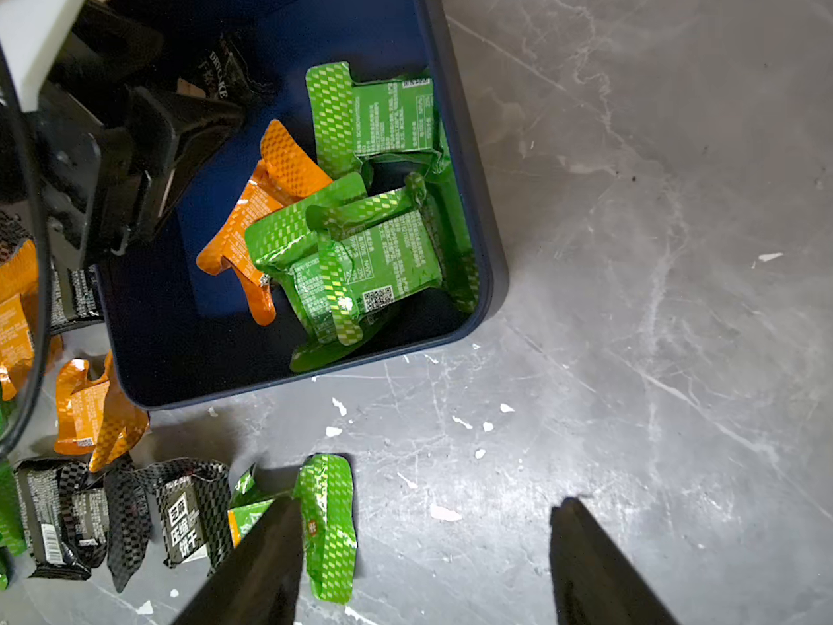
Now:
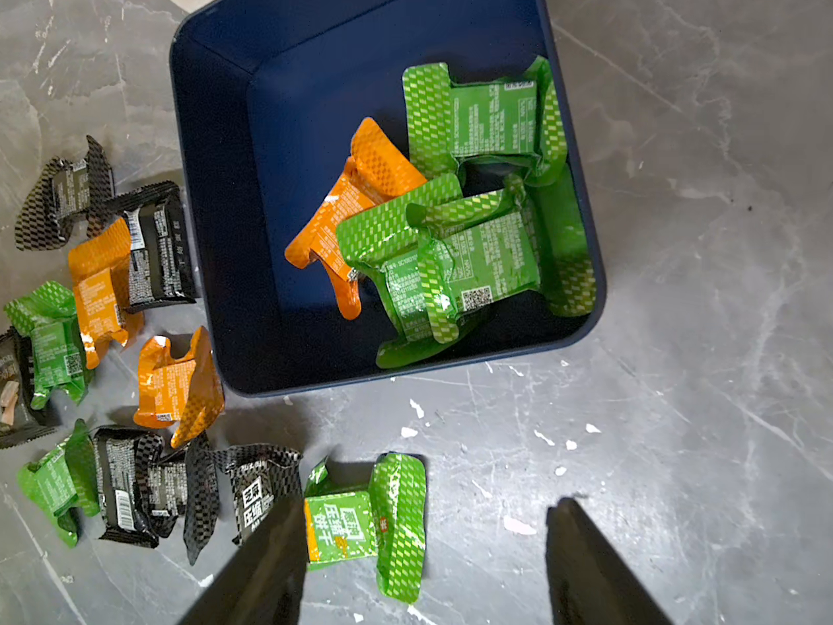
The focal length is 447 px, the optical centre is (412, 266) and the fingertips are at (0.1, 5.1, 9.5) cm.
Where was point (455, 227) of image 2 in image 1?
[356, 227]
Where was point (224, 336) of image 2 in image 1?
[139, 350]
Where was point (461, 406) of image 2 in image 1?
[381, 399]
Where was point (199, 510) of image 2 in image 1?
[127, 534]
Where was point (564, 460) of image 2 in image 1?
[482, 442]
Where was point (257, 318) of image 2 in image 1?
[174, 329]
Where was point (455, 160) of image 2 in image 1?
[359, 159]
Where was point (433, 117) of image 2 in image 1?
[338, 117]
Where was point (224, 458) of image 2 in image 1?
[149, 478]
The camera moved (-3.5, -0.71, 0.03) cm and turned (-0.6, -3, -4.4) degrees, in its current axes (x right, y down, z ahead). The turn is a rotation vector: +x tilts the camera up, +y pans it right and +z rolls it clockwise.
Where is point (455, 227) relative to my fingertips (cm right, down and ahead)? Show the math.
In image 1: (356, 227)
Lens distortion: small
With the camera's turn undone = (356, 227) rotated by (0.6, 3, 4.4) degrees = (383, 219)
Parallax in x = 383 - 455 = -72 px
Pixels from centre = 383 - 412 = -29 px
Depth = (focal length * move right - pixels from centre * move ahead) / parallax = (447 * (-3.5) - (-29) * 0.03) / (-72) = (-1564.5 - (-0.87)) / (-72) = -1563.63 / (-72) = 21.7 cm
Right of the camera = (x - centre x) * depth / focal length = (455 - 412) * 21.7 / 447 = 2.1 cm
Down from the camera = (y - centre y) * depth / focal length = (227 - 266) * 21.7 / 447 = -1.9 cm
From the fingertips = (right, down, depth) - fingertips = (2.1, -1.9, 21.7) - (0.1, 5.1, 9.5) = (2.0, -7.0, 12.2) cm
Would the fingertips close on that exact spot? no
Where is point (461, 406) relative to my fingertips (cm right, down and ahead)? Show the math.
In image 1: (381, 399)
Lens distortion: small
With the camera's turn undone = (381, 399) rotated by (0.6, 3, 4.4) degrees = (395, 392)
Parallax in x = 395 - 461 = -66 px
Pixels from centre = 395 - 412 = -17 px
Depth = (focal length * move right - pixels from centre * move ahead) / parallax = (447 * (-3.5) - (-17) * 0.03) / (-66) = (-1564.5 - (-0.51)) / (-66) = -1563.99 / (-66) = 23.7 cm
Right of the camera: about 2.6 cm
Down from the camera: about 6.9 cm
From the fingertips = (right, down, depth) - fingertips = (2.6, 6.9, 23.7) - (0.1, 5.1, 9.5) = (2.5, 1.8, 14.2) cm
Would the fingertips close on that exact spot? no
